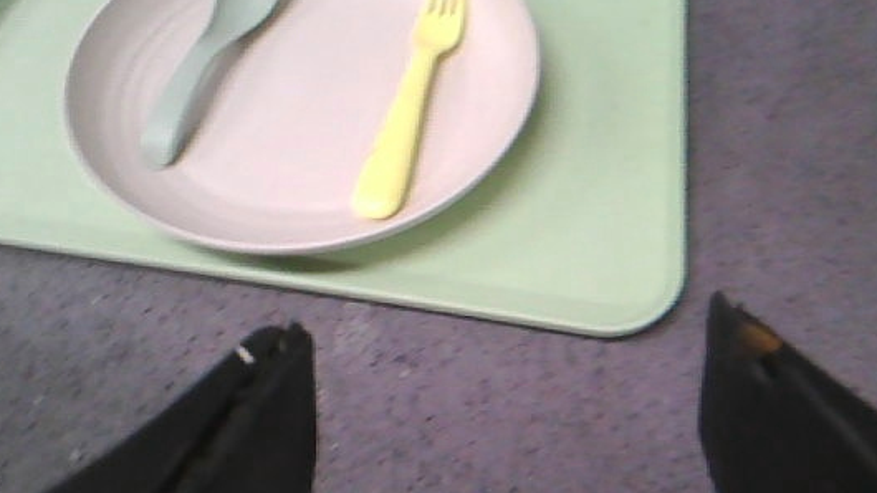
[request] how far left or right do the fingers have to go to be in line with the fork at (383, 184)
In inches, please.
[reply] left by 2.0 inches
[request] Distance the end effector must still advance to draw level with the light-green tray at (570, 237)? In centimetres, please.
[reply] approx. 23.0 centimetres
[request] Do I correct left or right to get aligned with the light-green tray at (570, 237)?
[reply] right
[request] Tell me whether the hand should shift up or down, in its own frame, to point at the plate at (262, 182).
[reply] down
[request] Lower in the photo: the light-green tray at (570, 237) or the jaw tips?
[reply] the jaw tips
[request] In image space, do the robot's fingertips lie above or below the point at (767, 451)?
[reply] above
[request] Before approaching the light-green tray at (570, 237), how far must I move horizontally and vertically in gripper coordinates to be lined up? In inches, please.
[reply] right by 1.3 inches, down by 3.6 inches
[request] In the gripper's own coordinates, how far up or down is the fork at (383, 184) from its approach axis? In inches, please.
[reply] down by 2.8 inches
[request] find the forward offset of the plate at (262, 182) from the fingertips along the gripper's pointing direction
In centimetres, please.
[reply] approx. 25.6 centimetres
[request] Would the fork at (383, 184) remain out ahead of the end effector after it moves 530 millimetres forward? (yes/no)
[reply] no
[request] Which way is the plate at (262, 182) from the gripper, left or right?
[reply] left
